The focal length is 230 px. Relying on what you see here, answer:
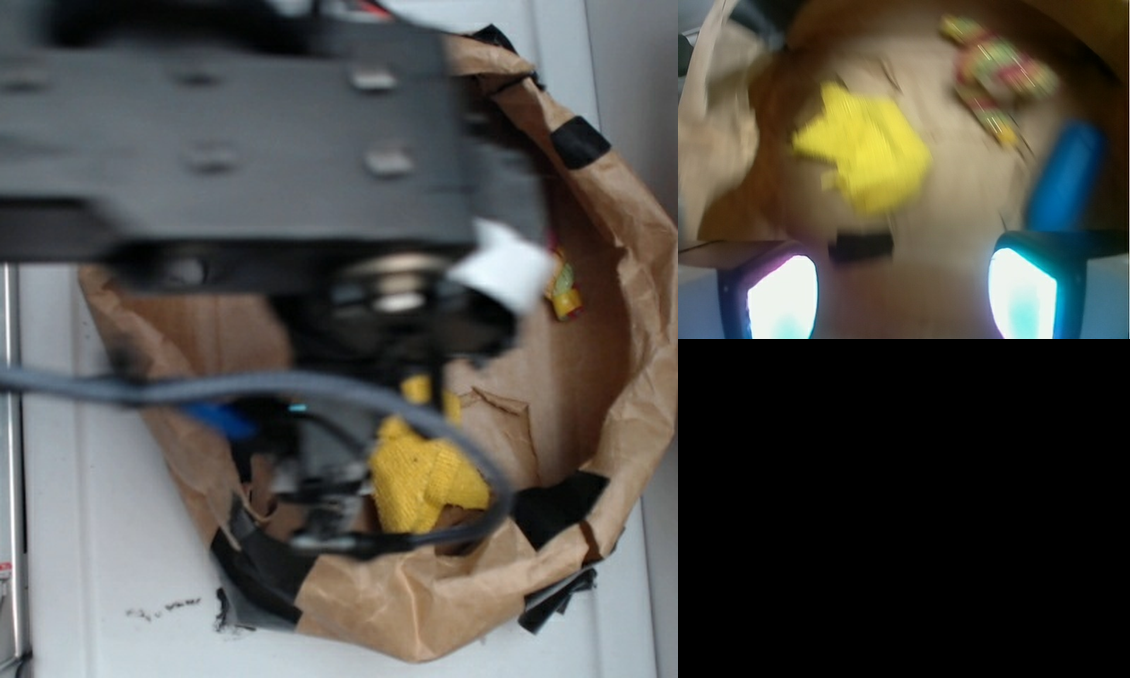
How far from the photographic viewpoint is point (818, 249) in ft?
0.602

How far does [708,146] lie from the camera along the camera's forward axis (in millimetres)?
94

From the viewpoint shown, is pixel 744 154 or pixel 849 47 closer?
pixel 744 154

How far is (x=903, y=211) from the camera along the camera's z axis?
0.184 m

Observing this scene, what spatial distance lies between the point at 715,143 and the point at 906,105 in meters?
0.129

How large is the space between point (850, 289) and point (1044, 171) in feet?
0.585

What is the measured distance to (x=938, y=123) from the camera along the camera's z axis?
18.3 centimetres

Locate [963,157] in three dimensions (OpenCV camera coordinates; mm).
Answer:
(56, -12, 182)

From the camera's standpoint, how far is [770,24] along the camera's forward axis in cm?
10.0

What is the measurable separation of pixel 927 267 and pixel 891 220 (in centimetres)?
4.7

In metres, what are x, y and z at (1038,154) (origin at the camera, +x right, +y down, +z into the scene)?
(0.114, -0.015, 0.178)

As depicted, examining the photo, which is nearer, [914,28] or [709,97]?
[709,97]

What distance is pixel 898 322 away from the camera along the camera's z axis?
185 millimetres

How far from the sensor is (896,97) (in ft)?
0.596

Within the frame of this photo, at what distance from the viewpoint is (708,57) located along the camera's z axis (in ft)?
0.292

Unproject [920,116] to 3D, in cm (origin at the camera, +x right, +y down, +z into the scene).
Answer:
(2.2, -4.4, 18.2)

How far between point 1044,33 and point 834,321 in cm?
28.1

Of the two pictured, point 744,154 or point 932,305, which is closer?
point 744,154

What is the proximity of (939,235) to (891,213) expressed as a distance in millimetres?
42

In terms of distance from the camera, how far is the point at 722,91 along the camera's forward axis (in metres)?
0.097

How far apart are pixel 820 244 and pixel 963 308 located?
0.126 metres
